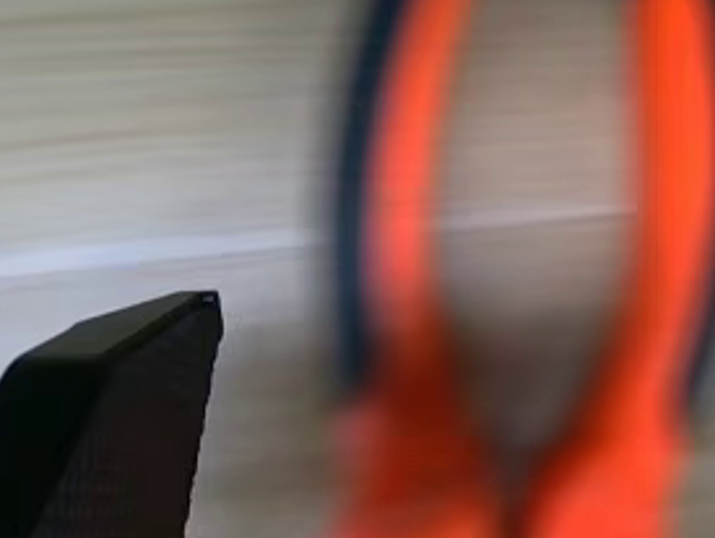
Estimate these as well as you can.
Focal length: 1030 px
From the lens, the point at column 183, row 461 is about 0.09 m away.
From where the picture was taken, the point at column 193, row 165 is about 0.14 m away.
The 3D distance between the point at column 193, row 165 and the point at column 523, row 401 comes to 0.05 m.
